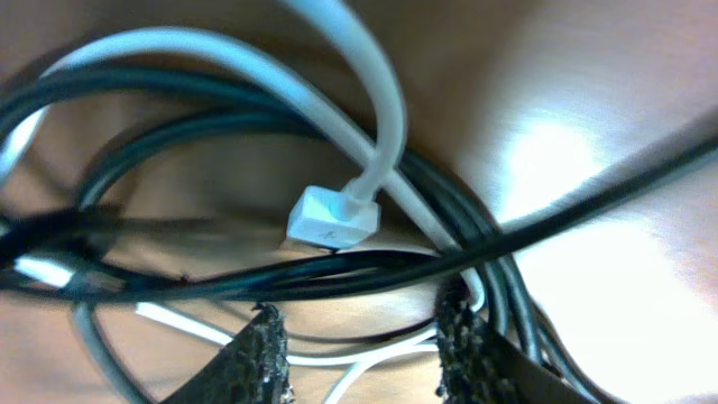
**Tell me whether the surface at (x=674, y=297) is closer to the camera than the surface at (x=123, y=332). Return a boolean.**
true

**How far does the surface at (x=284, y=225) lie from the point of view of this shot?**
0.084 meters

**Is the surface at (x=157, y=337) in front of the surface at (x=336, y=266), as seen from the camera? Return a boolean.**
false

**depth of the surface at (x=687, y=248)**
0.076 meters

